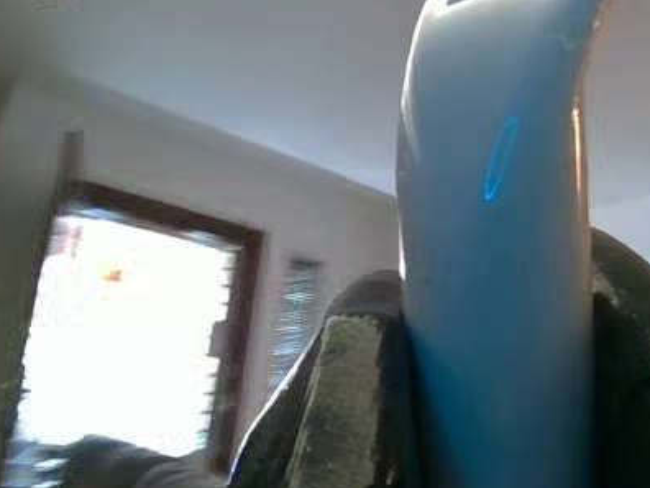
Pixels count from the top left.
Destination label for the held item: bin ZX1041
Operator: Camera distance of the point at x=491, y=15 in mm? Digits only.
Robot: 68
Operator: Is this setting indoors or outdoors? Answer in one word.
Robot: Indoors
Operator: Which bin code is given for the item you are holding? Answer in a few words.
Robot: Bin ZX1041
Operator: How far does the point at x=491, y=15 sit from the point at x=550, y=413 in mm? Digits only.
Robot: 40
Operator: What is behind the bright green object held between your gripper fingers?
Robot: The object between your gripper fingers is pale blue, not bright green.
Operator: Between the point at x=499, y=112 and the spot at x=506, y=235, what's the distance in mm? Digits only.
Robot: 12
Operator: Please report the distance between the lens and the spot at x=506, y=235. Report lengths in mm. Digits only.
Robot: 63
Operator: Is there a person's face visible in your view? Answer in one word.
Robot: No
